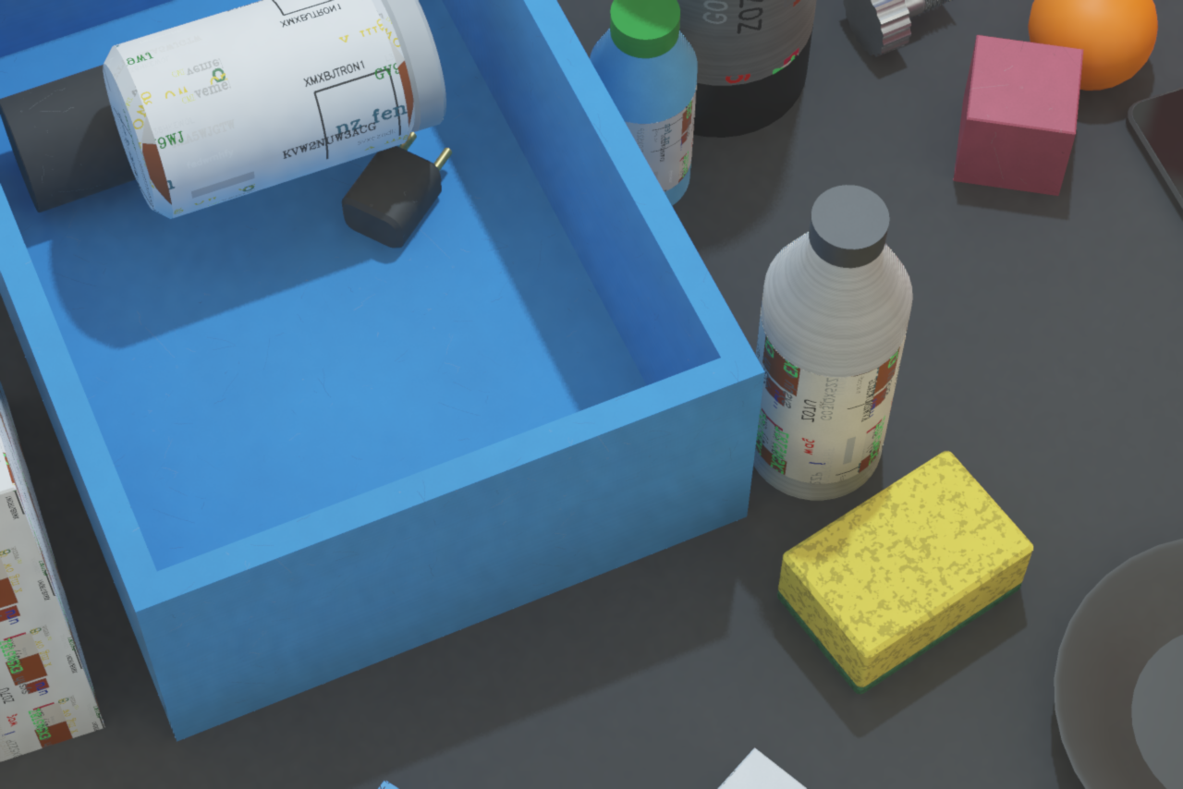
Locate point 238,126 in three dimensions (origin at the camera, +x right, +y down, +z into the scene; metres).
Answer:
(-0.150, -0.114, 1.115)

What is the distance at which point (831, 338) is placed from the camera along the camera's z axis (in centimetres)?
103.3

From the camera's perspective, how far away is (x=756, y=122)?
1.235m

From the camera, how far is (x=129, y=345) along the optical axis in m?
1.174

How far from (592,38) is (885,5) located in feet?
0.467

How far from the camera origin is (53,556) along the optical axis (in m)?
1.109

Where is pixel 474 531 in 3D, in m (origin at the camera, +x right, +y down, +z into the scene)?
(-0.046, 0.054, 1.039)

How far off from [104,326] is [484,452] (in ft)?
0.816

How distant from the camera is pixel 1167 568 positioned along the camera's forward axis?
1105 millimetres

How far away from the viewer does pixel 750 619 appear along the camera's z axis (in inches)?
43.70

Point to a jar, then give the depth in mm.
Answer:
[270,95], 1117 mm

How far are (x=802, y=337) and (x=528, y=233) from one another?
21.0 centimetres

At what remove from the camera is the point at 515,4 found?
1144mm

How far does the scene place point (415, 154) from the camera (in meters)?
1.201

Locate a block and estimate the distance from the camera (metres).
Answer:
[1018,115], 1.186 metres

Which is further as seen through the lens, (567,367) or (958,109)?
(958,109)

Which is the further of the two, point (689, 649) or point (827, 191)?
point (689, 649)

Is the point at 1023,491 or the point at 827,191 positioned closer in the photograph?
the point at 827,191

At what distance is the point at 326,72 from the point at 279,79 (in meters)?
0.021
